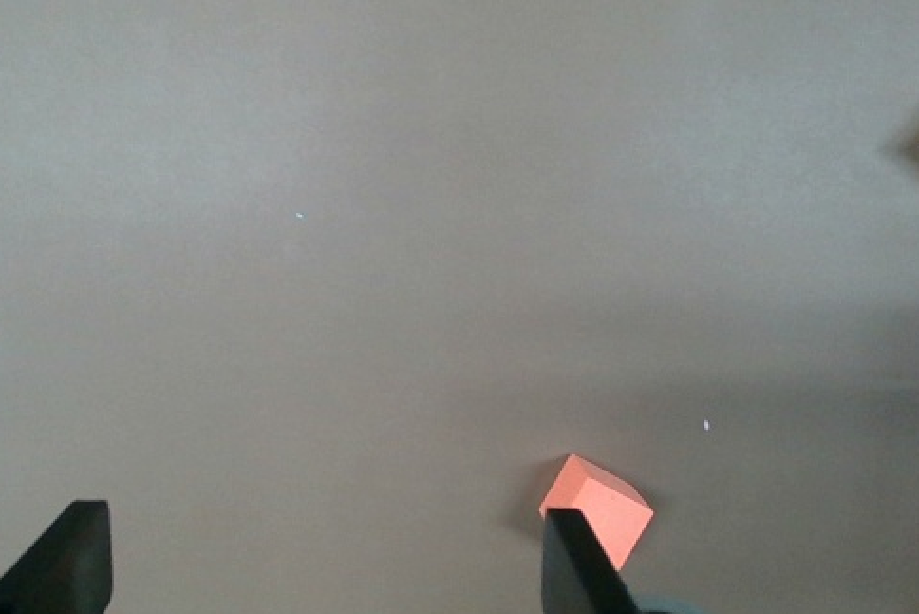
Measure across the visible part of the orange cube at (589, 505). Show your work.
Real size: about 8.1 cm
Opposite edges: (552, 482), (639, 537)
Apparent size = sqrt((639 - 552)^2 + (537 - 482)^2) = 103 px
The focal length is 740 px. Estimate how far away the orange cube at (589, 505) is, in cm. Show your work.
Distance = focal length * real size / apparent size = 740 * 8.1 / 103 = 58.2 cm
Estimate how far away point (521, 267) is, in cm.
64.0
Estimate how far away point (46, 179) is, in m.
0.648
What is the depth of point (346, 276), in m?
0.646
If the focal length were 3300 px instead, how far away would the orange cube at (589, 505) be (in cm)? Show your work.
Distance = focal length * real size / apparent size = 3300 * 8.1 / 103 = 259.5 cm
